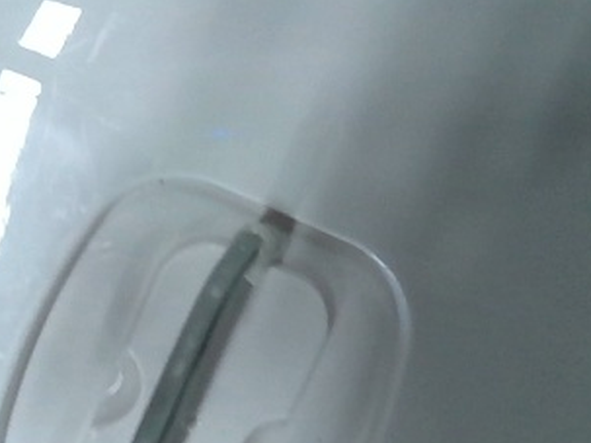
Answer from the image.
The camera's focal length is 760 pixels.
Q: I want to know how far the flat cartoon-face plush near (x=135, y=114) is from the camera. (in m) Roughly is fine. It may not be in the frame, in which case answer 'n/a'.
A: n/a
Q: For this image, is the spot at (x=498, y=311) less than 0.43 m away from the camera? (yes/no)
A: Yes.
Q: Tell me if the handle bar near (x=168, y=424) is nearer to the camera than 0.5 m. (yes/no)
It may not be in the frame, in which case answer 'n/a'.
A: Yes.
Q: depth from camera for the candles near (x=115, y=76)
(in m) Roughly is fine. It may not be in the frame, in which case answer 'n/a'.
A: n/a
